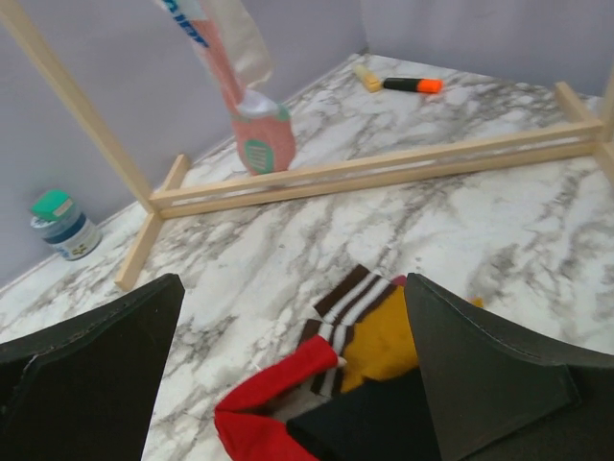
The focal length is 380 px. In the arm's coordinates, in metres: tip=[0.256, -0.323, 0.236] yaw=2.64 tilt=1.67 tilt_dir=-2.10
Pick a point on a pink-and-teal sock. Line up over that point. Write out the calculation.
Pink-and-teal sock: at (259, 134)
Spot straight below the gripper: (354, 422)
Gap right in the image: about -0.072 m
Gap up in the image: about 0.290 m
Image right, in the arm's axes = (cos(yaw), sin(yaw)) = (cos(2.64), sin(2.64)) = (-0.877, 0.481)
Image up, in the arm's axes = (-sin(yaw), cos(yaw)) = (-0.481, -0.877)
Move = gap right * image right + gap up * image up = -0.072 * (-0.877, 0.481) + 0.290 * (-0.481, -0.877) = (-0.076, -0.289) m
Target = tip + move = (0.256, -0.323) + (-0.076, -0.289) = (0.180, -0.612) m
Distance to move = sqrt((-0.076)^2 + (-0.289)^2) = 0.299 m
Lined up already (within 0.02 m)? 0.299 >= 0.02, so no
